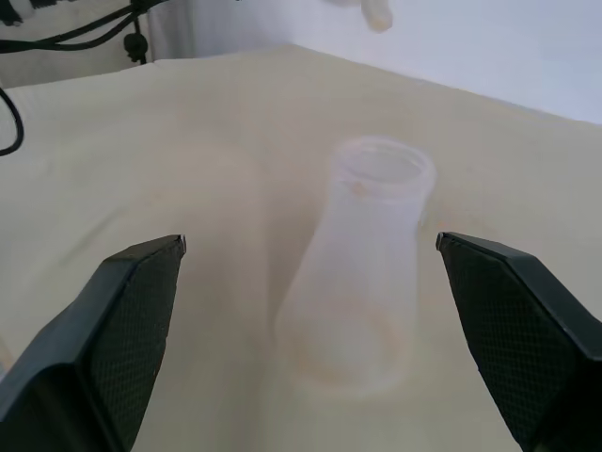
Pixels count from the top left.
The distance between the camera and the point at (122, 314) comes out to 6.4 cm.
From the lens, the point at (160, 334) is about 8.0 cm away.
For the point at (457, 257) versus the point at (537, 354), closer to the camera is the point at (537, 354).
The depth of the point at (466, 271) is 8.6 cm.
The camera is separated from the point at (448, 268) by 9.8 cm.
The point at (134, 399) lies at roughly 6.8 cm from the camera.
